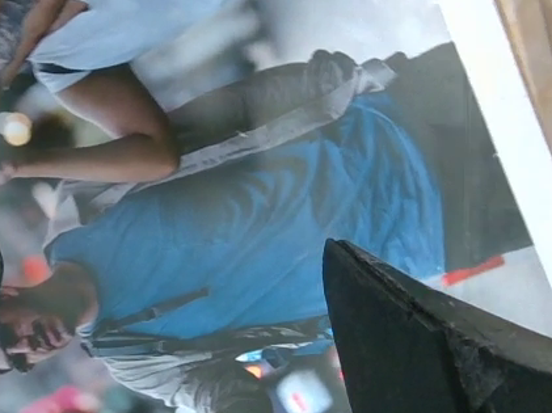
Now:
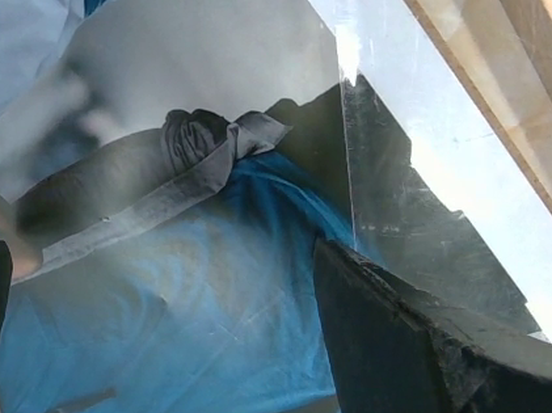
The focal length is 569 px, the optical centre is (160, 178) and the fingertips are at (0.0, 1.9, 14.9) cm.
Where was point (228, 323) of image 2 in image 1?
[316, 232]
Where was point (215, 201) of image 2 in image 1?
[331, 127]
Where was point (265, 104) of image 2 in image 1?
[385, 54]
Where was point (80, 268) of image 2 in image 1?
[210, 175]
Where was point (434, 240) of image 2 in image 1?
[483, 178]
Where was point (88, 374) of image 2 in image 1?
[189, 274]
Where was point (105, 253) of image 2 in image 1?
[234, 164]
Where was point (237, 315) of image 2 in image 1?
[325, 225]
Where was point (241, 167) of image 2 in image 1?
[357, 101]
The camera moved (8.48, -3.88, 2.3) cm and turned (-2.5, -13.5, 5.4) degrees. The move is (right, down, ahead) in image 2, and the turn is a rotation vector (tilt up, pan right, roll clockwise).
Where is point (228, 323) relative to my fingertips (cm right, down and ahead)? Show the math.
In image 1: (316, 232)
Lens distortion: small
With the camera's turn undone = (316, 232) rotated by (2.5, 13.5, -5.4) degrees = (476, 188)
Parallax in x = 476 - 228 = 248 px
Pixels from centre = 476 - 160 = 316 px
Depth = (focal length * move right - pixels from centre * move ahead) / parallax = (569 * 8.48 - 316 * 2.3) / 248 = (4825.12 - 726.8) / 248 = 4098.32 / 248 = 16.5 cm
Right of the camera = (x - centre x) * depth / focal length = (228 - 160) * 16.5 / 569 = 2.0 cm
Down from the camera = (y - centre y) * depth / focal length = (323 - 178) * 16.5 / 569 = 4.2 cm
From the fingertips = (right, down, depth) - fingertips = (2.0, 4.2, 16.5) - (0.0, 1.9, 14.9) = (2.0, 2.3, 1.6) cm
Between the fingers? no
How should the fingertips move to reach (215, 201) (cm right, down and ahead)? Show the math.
In image 1: (331, 127)
Lens distortion: small
With the camera's turn undone = (331, 127) rotated by (2.5, 13.5, -5.4) degrees = (485, 70)
Parallax in x = 485 - 215 = 270 px
Pixels from centre = 485 - 160 = 325 px
Depth = (focal length * move right - pixels from centre * move ahead) / parallax = (569 * 8.48 - 325 * 2.3) / 270 = (4825.12 - 747.5) / 270 = 4077.62 / 270 = 15.1 cm
Right of the camera = (x - centre x) * depth / focal length = (215 - 160) * 15.1 / 569 = 1.5 cm
Down from the camera = (y - centre y) * depth / focal length = (201 - 178) * 15.1 / 569 = 0.6 cm
From the fingertips = (right, down, depth) - fingertips = (1.5, 0.6, 15.1) - (0.0, 1.9, 14.9) = (1.5, -1.3, 0.2) cm
Between the fingers? maybe
